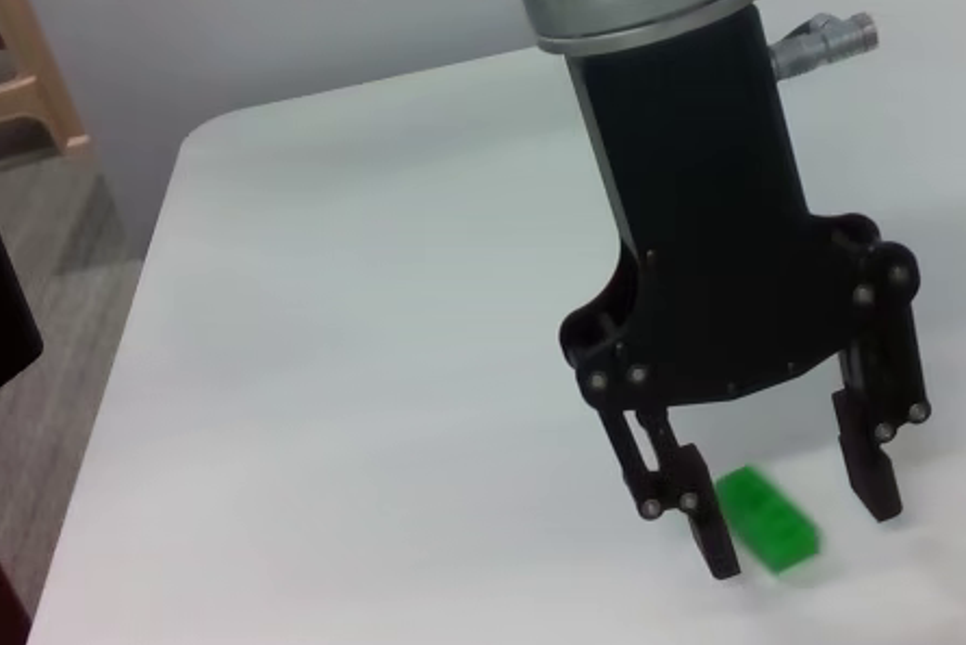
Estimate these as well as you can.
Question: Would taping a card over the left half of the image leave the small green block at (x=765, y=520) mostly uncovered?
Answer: yes

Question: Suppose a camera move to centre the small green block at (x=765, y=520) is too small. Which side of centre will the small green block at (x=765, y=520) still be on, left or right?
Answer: right

